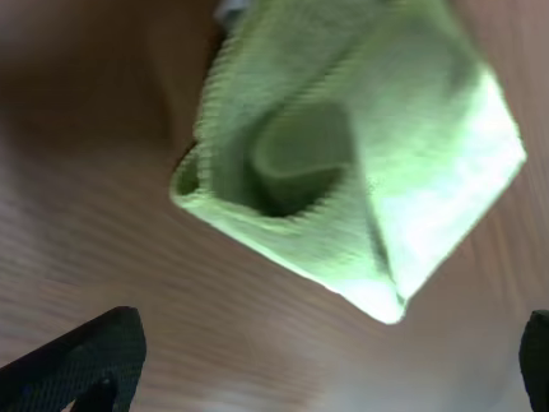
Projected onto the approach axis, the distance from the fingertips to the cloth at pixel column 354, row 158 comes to 5.3 cm.
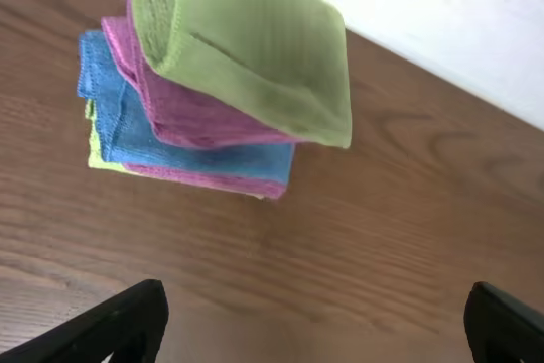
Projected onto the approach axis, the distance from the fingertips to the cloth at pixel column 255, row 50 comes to 14.5 cm.
